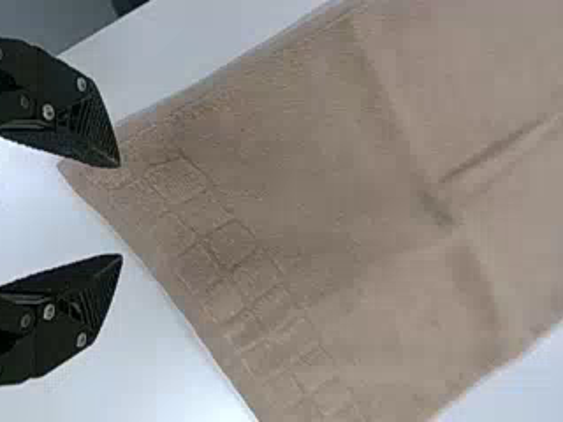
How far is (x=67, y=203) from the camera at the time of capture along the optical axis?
0.749ft

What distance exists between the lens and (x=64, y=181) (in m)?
0.226

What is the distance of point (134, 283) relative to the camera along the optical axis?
24.7 centimetres

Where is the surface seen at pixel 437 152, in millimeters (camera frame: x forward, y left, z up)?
(300, -118, 45)

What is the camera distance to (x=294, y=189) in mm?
270

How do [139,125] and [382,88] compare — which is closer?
[139,125]

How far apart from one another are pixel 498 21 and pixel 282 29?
17.4 cm

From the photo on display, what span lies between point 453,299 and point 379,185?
118 mm

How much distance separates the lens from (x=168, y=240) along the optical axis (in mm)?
249

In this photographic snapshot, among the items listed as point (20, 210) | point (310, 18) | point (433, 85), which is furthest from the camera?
point (433, 85)

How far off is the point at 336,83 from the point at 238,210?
0.368ft

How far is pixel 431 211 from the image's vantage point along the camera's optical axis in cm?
30.5

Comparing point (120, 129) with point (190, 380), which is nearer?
point (120, 129)

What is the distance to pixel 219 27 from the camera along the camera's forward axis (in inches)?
9.57

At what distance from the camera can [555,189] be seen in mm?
338

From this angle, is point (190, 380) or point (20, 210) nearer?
point (20, 210)

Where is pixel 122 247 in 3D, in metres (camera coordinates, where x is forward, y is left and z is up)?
(0.242, 0.104, -0.024)

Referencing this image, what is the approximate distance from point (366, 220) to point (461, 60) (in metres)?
0.141

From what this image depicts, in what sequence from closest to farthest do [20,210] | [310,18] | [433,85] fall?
[20,210] < [310,18] < [433,85]

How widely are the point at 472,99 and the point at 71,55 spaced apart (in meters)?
0.286

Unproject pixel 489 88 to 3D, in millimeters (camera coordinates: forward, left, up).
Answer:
(307, -161, 95)

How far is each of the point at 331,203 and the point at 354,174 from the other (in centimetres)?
2.7

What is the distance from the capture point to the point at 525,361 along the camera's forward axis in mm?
353
